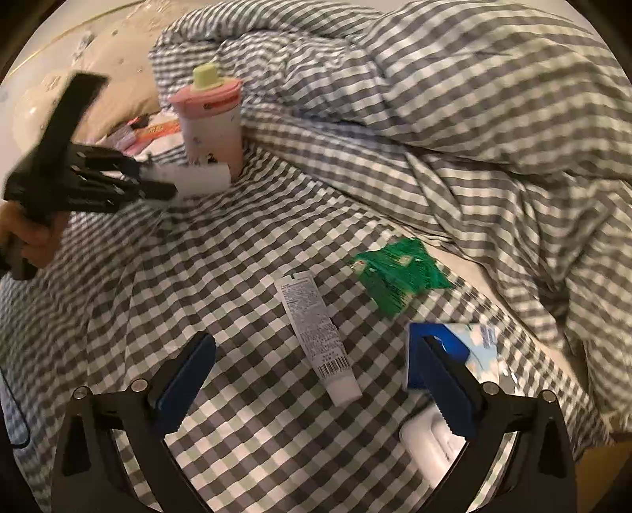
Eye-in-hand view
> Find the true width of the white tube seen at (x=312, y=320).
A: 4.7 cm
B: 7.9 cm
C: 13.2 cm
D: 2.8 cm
D: 2.8 cm
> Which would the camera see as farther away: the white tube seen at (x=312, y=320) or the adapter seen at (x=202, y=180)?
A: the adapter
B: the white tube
A: the adapter
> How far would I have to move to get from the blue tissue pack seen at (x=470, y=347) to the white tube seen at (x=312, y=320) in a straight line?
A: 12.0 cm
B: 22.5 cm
A: 12.0 cm
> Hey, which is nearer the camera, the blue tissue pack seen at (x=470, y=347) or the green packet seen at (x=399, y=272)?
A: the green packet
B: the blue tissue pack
B: the blue tissue pack
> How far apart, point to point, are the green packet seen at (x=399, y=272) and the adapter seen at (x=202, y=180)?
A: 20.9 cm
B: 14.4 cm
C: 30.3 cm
A: 20.9 cm
